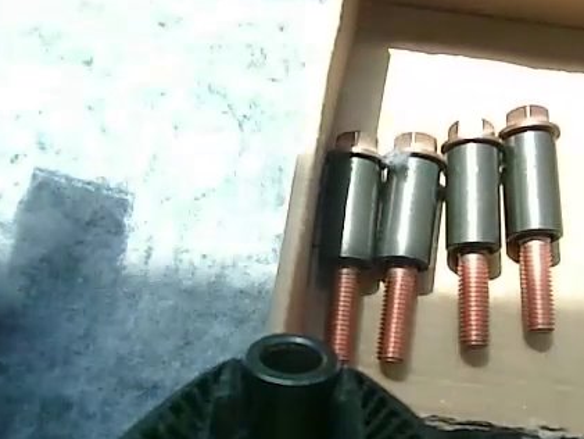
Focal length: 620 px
What's the as-the-crow-flies distance from the spot at [427, 348] to the spot at [268, 72] in inches? No need to be exact. Number only.
Answer: 5
Estimate depth: the spot at [222, 9]. Report lengths in inches. No need to be exact. Number only.
Answer: 10
Can you tell how far the spot at [268, 72] is from the camera in inches? No need to be exact. Number only.
Answer: 9
Depth to the spot at [369, 113], please. Report lengths in inches. No need to be exact. Number only.
Answer: 9
The spot at [20, 149]: less than 6 in from camera?
Answer: no
How far off is the spot at [169, 204] from whoever took this picture in inches? No need to be exact. Number only.
Answer: 9
